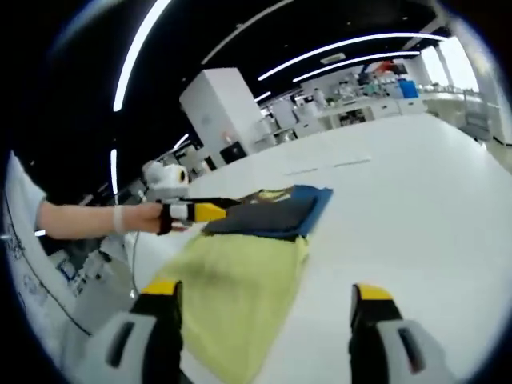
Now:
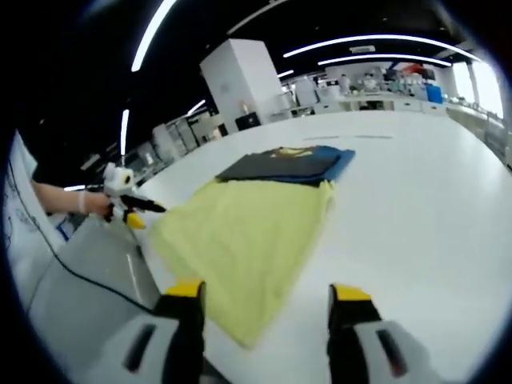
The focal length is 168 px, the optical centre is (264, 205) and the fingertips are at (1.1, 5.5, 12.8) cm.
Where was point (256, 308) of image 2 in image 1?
[241, 359]
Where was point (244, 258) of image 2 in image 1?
[229, 317]
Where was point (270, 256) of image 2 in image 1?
[251, 316]
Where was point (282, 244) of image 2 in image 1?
[261, 306]
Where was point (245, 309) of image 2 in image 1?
[232, 359]
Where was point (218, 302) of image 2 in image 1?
[209, 353]
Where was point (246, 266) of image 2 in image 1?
[232, 324]
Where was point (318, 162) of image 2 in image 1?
[295, 208]
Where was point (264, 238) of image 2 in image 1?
[246, 299]
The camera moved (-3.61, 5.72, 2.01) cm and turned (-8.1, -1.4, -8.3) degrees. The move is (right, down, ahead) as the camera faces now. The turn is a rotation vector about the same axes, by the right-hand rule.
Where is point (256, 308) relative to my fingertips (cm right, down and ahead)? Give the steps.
In image 1: (241, 359)
Lens distortion: too large to triangulate
Depth by eye ≈ 13.1 cm
Right of the camera ≈ -0.7 cm
Down from the camera ≈ 9.2 cm
Offset = (right, down, depth) - fingertips = (-0.7, 9.2, 13.1) - (1.1, 5.5, 12.8) = (-1.8, 3.7, 0.3) cm
Is that point where the fingertips would close? no
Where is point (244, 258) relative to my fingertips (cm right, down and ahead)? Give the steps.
In image 1: (229, 317)
Lens distortion: too large to triangulate
Depth by eye ≈ 19.0 cm
Right of the camera ≈ -2.3 cm
Down from the camera ≈ 6.2 cm
Offset = (right, down, depth) - fingertips = (-2.3, 6.2, 19.0) - (1.1, 5.5, 12.8) = (-3.4, 0.7, 6.2) cm
Is that point where the fingertips would close? no
